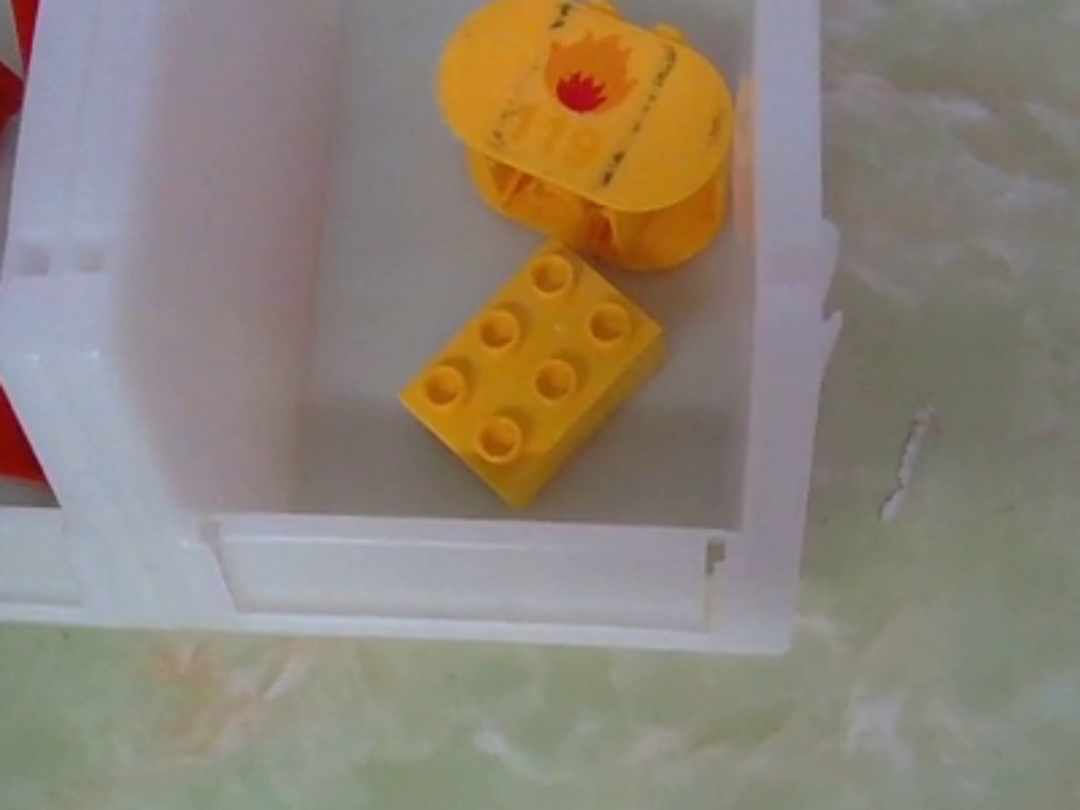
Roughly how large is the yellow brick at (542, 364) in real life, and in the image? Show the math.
True span ~ 4.7 cm
Edge pixels: (457, 456), (614, 288)
Span in the image = sqrt((614 - 457)**2 + (456 - 288)**2) = 230 px
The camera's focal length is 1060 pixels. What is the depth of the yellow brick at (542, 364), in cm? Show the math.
Distance from the camera = focal length * true span / span in the image = 1060 * 4.7 / 230 = 21.7 cm
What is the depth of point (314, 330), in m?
0.242
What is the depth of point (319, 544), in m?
0.191
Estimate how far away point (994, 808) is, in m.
0.216
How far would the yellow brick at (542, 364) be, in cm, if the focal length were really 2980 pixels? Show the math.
Distance from the camera = focal length * true span / span in the image = 2980 * 4.7 / 230 = 60.9 cm
